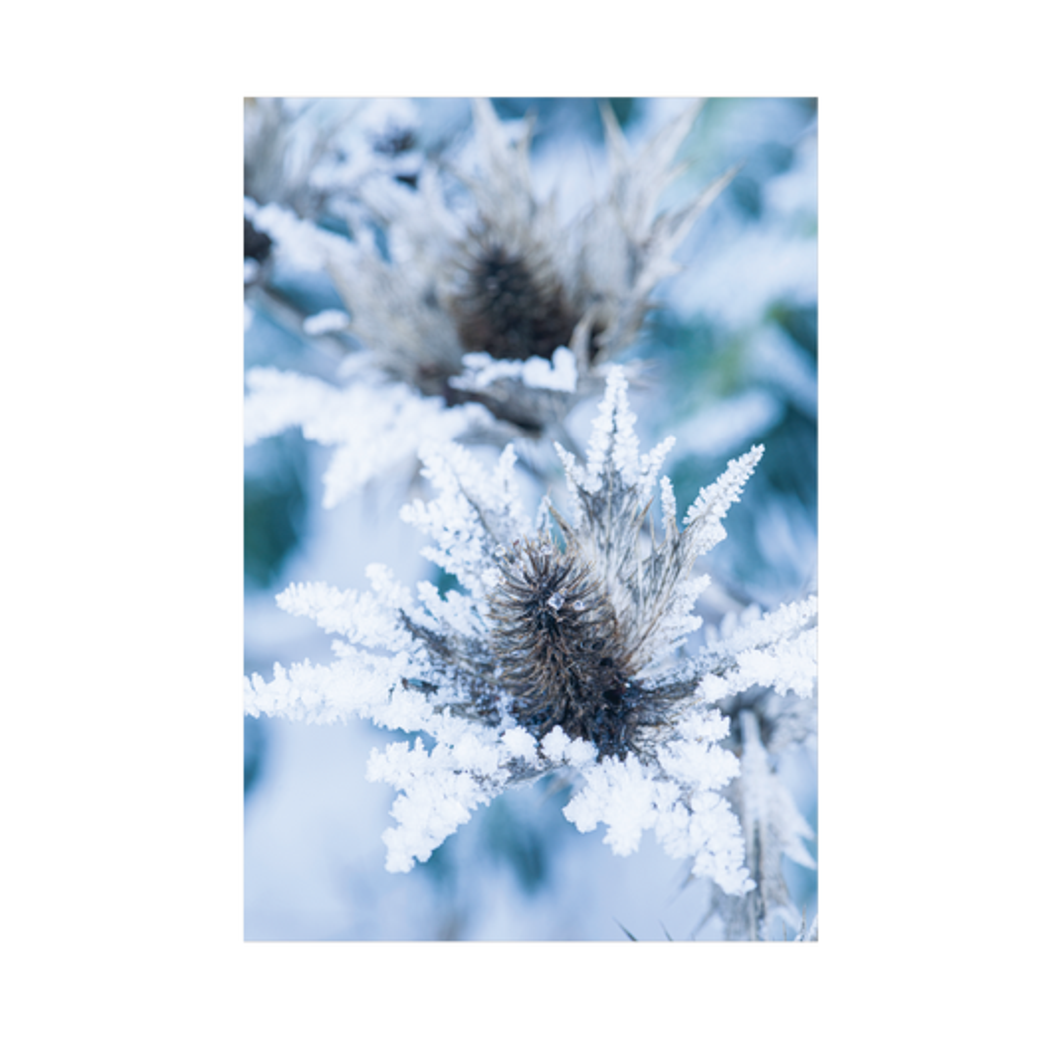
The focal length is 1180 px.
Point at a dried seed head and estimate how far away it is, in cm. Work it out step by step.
Pixel: (561, 648)
Endpoints: (522, 547), (605, 753)
Span in pixels = √((605 - 522)² + (753 - 547)²) = 222 px
Physical span ≈ 3.3 cm
Distance = focal length · physical span / span in pixels = 1180 · 3.3 / 222 = 17.5 cm
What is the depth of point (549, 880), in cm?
19.6
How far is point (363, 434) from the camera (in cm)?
19.6
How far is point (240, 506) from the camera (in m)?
0.201
